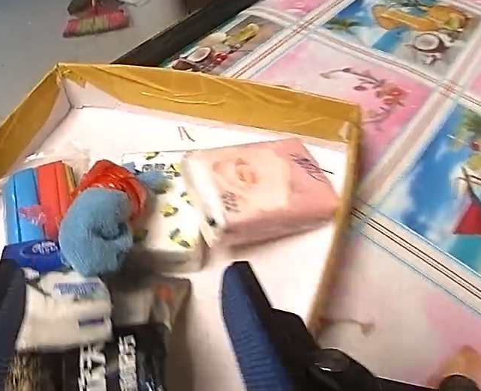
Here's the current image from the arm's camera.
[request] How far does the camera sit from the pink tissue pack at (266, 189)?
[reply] Approximately 24.2 cm.
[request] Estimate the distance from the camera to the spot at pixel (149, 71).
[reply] Looks like 30.8 cm.
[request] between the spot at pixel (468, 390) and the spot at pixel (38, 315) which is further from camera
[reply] My answer is the spot at pixel (38, 315).
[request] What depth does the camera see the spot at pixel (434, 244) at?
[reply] It's roughly 25.2 cm from the lens.
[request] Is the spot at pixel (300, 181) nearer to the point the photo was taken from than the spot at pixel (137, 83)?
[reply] yes
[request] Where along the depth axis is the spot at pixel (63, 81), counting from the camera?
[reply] It's roughly 33.0 cm from the lens.
